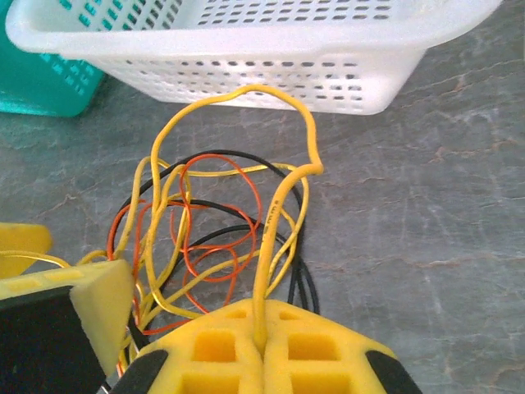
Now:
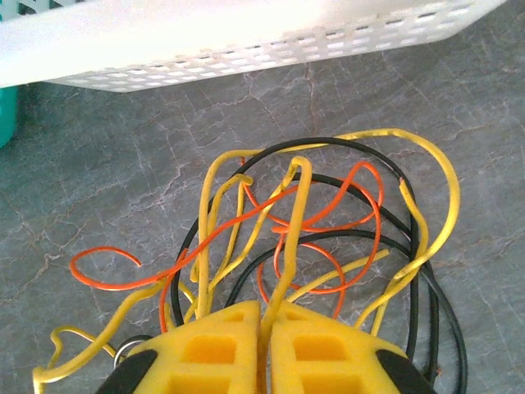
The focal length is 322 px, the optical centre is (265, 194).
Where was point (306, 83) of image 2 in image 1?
[278, 124]
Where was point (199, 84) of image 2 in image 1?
[211, 108]
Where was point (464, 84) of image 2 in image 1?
[380, 149]
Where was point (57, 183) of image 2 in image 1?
[96, 149]
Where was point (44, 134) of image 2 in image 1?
[102, 116]
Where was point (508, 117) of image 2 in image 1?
[402, 177]
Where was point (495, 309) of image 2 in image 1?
[356, 310]
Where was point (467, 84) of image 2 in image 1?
[382, 149]
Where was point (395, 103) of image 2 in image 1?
[331, 150]
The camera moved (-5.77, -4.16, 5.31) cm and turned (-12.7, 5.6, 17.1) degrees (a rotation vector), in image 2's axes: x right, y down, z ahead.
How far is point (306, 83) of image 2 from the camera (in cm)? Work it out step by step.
Match in image 1: (278, 124)
Lens distortion: small
Corrected for the turn = (278, 124) rotated by (12.7, -5.6, -17.1) degrees = (212, 49)
Parallax in x = 212 - 306 = -94 px
Pixels from centre = 212 - 265 = -53 px
Depth = (focal length · move right - pixels from centre · move ahead) / parallax = (322 · (-5.77) - (-53) · 5.31) / (-94) = (-1857.94 - (-281.43)) / (-94) = -1576.51 / (-94) = 16.8 cm
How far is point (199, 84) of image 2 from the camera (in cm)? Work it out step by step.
Match in image 1: (211, 108)
Lens distortion: small
Corrected for the turn = (211, 108) rotated by (12.7, -5.6, -17.1) degrees = (135, 51)
Parallax in x = 135 - 199 = -64 px
Pixels from centre = 135 - 265 = -130 px
Depth = (focal length · move right - pixels from centre · move ahead) / parallax = (322 · (-5.77) - (-130) · 5.31) / (-64) = (-1857.94 - (-690.3)) / (-64) = -1167.64 / (-64) = 18.2 cm
